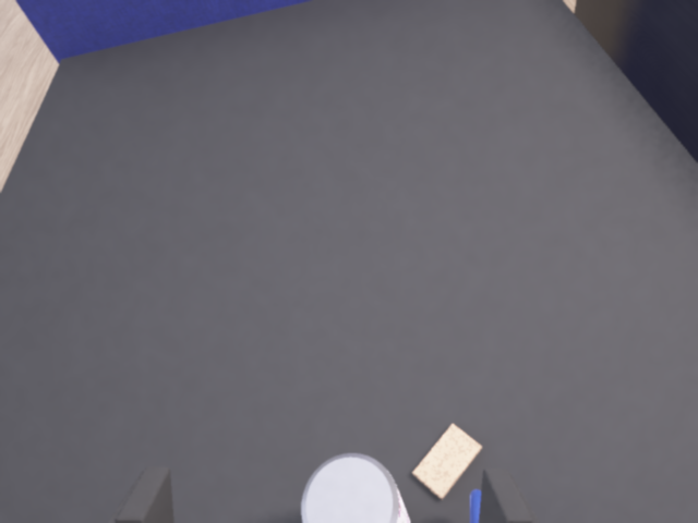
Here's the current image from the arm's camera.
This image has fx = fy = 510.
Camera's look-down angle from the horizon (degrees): 51
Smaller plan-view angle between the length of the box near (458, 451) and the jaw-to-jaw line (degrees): 46
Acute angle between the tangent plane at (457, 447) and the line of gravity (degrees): 90
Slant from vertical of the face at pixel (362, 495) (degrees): 90
